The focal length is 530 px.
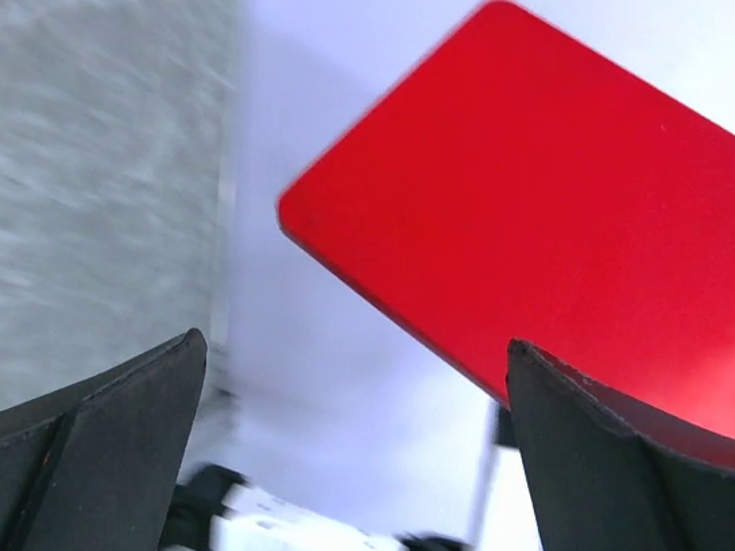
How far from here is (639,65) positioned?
720mm

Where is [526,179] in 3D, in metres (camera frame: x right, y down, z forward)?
(0.079, -0.047, 0.261)

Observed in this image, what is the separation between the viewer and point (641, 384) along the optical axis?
0.231m

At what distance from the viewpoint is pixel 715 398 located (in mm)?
231

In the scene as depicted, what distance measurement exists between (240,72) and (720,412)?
83.1 centimetres

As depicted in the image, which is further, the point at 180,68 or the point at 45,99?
the point at 180,68

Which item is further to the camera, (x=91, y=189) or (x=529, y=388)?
(x=91, y=189)

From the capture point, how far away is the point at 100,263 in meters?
0.561

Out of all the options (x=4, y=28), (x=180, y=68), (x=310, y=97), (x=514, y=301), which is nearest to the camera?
(x=514, y=301)

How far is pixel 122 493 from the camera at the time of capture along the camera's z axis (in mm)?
102

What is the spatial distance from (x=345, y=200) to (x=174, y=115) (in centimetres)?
50.2

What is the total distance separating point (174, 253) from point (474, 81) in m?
0.523

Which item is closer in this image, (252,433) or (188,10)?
(188,10)

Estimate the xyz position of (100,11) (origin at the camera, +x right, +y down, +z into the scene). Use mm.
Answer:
(-266, -264, 529)

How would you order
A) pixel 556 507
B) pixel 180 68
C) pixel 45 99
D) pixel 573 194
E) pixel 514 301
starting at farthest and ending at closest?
pixel 180 68 → pixel 45 99 → pixel 573 194 → pixel 514 301 → pixel 556 507

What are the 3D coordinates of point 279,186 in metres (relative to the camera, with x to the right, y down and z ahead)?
(-0.141, -0.143, 0.857)

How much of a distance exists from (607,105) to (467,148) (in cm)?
8.3

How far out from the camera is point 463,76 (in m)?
0.280

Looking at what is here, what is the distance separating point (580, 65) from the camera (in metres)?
0.285

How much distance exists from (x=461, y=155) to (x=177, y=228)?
0.521 m

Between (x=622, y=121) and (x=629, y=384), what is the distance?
0.453 ft

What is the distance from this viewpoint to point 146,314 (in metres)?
0.645

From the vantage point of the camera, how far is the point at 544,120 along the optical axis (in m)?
0.273
